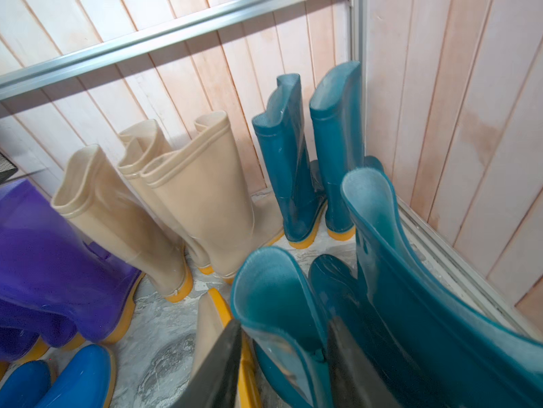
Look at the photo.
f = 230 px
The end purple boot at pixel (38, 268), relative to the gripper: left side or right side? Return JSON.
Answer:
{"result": "left"}
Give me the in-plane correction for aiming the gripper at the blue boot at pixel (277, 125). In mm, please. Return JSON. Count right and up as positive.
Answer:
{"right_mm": -13, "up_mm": 40}
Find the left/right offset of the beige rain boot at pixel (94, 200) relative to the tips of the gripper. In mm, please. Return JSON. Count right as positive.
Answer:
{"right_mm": -242}
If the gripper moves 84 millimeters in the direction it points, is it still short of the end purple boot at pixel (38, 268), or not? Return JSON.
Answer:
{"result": true}
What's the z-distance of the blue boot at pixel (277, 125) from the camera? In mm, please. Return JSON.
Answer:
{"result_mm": 283}
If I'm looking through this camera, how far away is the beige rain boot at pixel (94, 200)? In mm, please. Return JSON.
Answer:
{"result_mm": 285}
